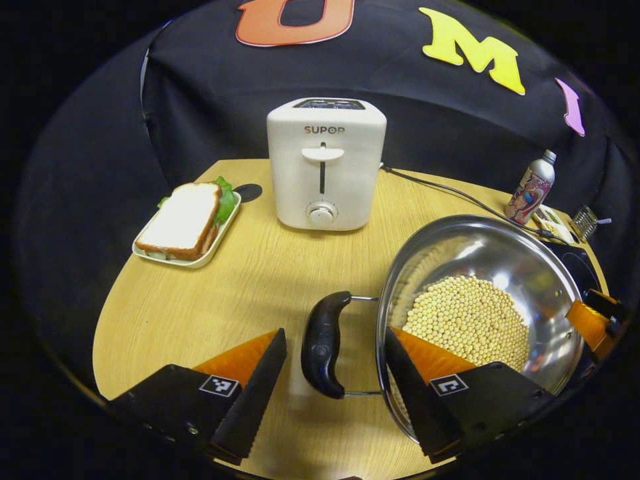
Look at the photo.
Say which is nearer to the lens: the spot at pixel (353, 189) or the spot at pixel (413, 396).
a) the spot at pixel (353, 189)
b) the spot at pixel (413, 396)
b
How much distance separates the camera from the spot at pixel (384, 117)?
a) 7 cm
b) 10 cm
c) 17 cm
c
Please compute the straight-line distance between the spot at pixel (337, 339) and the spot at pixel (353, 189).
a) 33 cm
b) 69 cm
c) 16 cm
c
